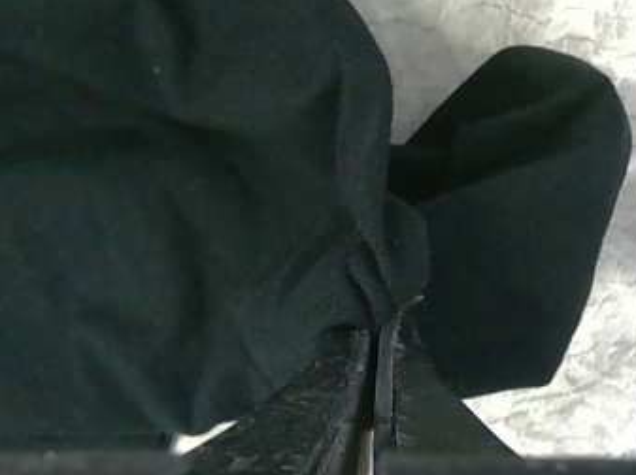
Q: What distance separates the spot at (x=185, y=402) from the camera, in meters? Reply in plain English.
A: The camera is separated from the spot at (x=185, y=402) by 0.242 meters.
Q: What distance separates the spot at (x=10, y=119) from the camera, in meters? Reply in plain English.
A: The camera is separated from the spot at (x=10, y=119) by 0.220 meters.
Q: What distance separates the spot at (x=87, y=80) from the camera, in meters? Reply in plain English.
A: The camera is separated from the spot at (x=87, y=80) by 0.210 meters.
